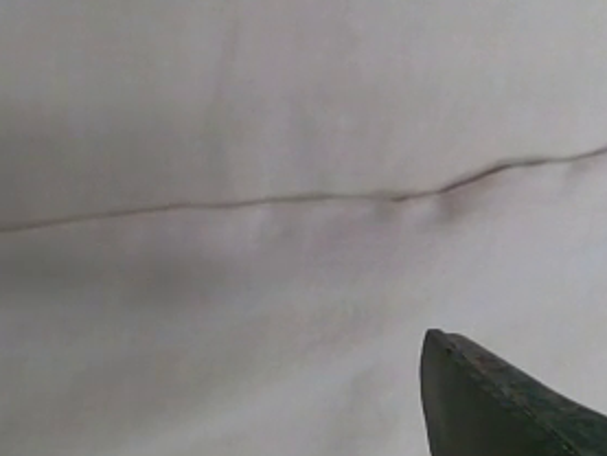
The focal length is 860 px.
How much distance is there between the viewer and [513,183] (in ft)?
0.709

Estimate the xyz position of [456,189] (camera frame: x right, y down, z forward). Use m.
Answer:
(0.037, -0.009, 0.211)

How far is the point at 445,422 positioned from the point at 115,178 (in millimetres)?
84

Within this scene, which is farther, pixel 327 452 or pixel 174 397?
pixel 327 452

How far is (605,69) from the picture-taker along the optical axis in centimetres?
21.7

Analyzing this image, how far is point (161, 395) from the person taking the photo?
0.199 meters

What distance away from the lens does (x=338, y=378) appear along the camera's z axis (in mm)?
215

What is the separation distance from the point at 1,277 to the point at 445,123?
106 mm

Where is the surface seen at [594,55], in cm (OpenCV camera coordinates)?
(7.0, -4.1, 21.4)

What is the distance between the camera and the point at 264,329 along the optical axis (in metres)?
0.203

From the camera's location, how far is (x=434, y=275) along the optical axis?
21.5cm

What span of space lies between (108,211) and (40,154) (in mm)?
19

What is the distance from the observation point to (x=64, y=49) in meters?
0.166

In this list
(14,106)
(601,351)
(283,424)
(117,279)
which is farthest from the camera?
(601,351)

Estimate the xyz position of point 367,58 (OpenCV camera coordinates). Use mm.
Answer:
(14, -37, 191)

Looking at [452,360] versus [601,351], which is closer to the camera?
[452,360]

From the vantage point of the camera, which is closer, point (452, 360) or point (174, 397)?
point (452, 360)

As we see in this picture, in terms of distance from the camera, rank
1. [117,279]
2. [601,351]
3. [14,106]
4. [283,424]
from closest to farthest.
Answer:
[14,106], [117,279], [283,424], [601,351]

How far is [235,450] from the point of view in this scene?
8.34 inches

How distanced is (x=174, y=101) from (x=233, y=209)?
0.091 feet

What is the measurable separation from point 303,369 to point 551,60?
0.095m

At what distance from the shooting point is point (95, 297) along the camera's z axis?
7.29 inches
